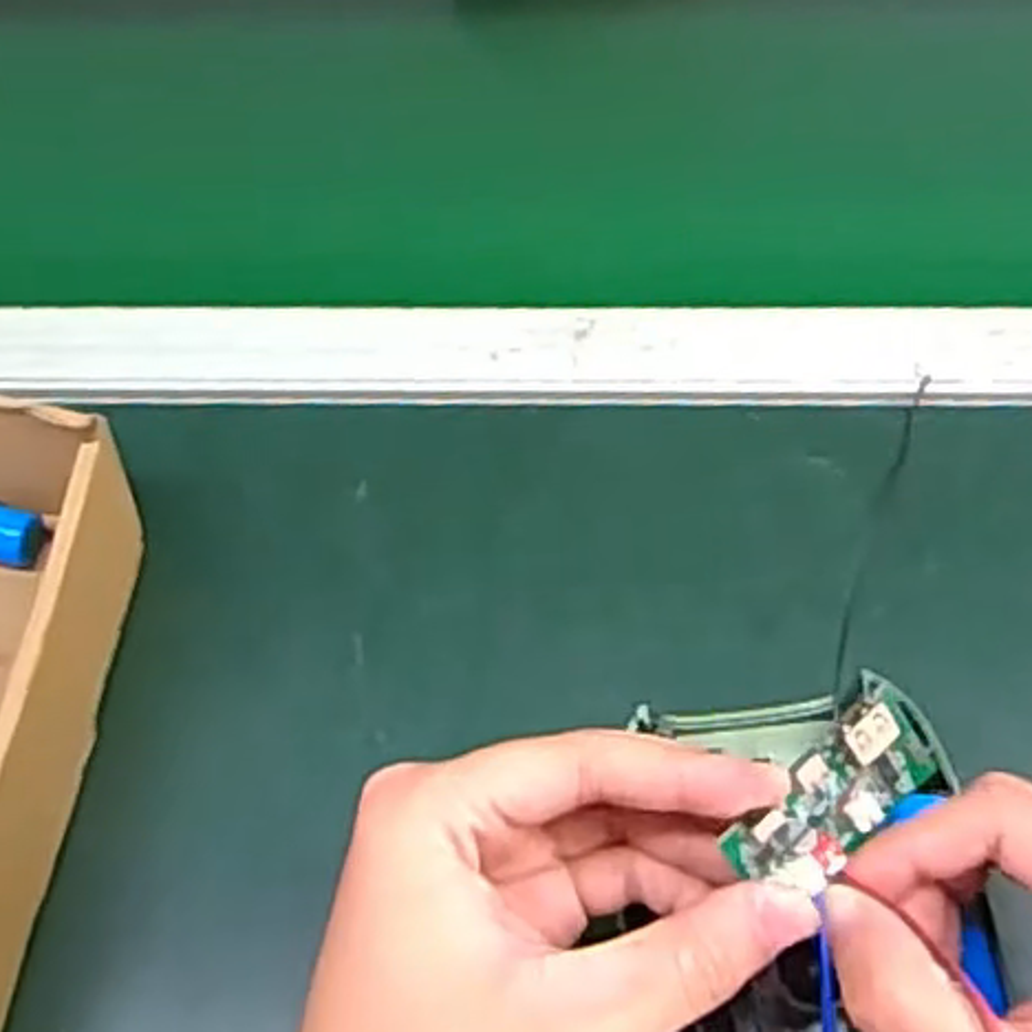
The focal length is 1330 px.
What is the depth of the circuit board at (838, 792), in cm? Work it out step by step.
Edge pixels: (740, 877), (907, 714)
True span ≈ 5.4 cm
Apparent span = sqrt((907 - 740)^2 + (877 - 714)^2) = 233 px
Distance from the camera = focal length * true span / apparent span = 1330 * 5.4 / 233 = 30.8 cm
